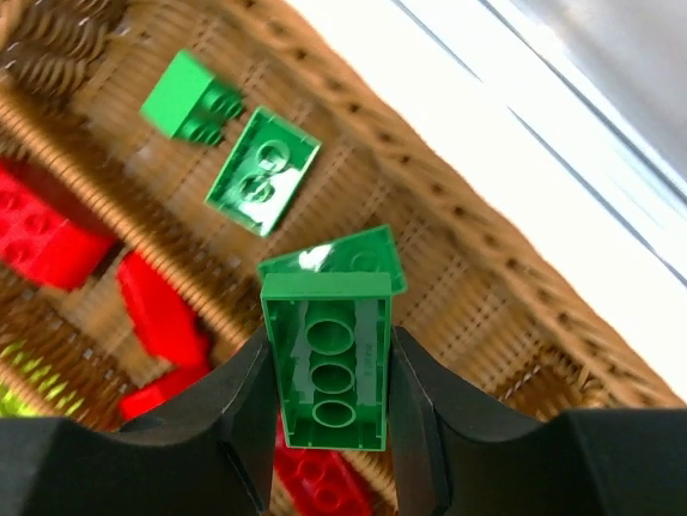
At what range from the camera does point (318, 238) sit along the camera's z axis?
23.1 centimetres

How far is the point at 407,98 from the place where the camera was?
0.238m

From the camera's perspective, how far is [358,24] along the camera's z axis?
235 mm

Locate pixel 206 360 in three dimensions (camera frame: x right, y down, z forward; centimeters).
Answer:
(-6.6, 5.0, 22.6)

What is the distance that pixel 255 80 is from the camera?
222 mm

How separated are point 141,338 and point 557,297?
18.4cm

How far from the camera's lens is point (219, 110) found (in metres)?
0.207

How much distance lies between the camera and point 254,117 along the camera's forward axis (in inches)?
7.88

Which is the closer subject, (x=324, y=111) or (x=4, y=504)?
(x=4, y=504)

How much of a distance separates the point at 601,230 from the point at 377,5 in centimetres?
16.1

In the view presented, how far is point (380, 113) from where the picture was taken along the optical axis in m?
0.166

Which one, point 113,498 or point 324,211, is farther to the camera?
point 324,211

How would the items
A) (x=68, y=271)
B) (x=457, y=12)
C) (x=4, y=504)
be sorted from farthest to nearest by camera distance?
(x=457, y=12)
(x=68, y=271)
(x=4, y=504)

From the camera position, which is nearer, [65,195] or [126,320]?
[65,195]

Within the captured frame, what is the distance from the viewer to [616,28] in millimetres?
229

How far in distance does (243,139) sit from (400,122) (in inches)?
2.84

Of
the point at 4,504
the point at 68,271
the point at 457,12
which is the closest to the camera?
the point at 4,504

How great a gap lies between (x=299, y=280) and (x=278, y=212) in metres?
0.098

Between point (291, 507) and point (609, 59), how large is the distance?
0.283m

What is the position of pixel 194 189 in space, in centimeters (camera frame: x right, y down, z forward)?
(-7.4, -3.4, 23.4)

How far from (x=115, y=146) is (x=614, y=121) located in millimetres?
252

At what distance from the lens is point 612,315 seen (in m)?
0.244

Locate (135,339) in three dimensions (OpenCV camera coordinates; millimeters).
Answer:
(-110, 43, 248)
